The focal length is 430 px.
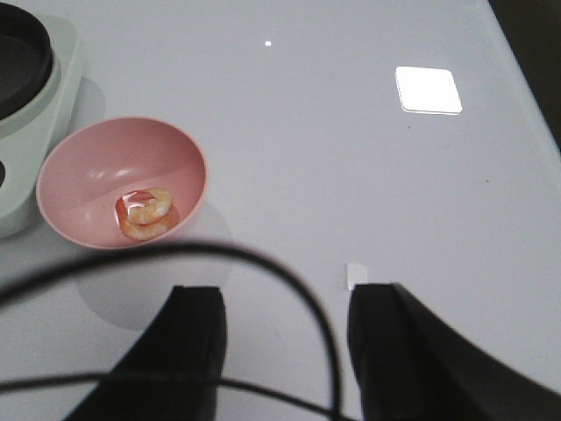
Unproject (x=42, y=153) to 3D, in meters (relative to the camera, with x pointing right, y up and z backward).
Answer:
(-0.196, 0.039, -0.362)

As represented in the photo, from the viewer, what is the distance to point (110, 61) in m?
0.513

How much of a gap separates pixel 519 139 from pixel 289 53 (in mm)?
293

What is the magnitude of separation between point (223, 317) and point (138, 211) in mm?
294

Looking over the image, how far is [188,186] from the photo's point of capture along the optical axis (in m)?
0.401

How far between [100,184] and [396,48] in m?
0.412

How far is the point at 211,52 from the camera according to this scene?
0.541 metres

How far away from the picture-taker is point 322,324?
14.34 inches

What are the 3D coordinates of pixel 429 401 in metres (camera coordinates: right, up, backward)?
(0.026, -0.034, -0.075)

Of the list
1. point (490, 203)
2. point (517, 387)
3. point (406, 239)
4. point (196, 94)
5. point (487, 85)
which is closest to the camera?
point (517, 387)

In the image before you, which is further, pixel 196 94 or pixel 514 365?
pixel 196 94

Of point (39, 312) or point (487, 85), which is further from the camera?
point (487, 85)

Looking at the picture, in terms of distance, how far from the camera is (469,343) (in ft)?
0.256

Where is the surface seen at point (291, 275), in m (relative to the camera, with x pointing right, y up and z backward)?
(0.012, -0.067, -0.386)

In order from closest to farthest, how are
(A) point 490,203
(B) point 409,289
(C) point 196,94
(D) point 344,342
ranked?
(D) point 344,342 → (B) point 409,289 → (A) point 490,203 → (C) point 196,94

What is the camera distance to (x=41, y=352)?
1.096 ft

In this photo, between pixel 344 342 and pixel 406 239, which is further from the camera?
pixel 406 239

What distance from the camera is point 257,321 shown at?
36.1 cm

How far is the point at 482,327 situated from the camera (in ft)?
1.229

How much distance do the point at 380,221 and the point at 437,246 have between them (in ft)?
0.189

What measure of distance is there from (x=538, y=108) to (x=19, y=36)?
59.1 cm

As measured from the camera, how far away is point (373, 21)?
606mm

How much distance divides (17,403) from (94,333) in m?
0.067
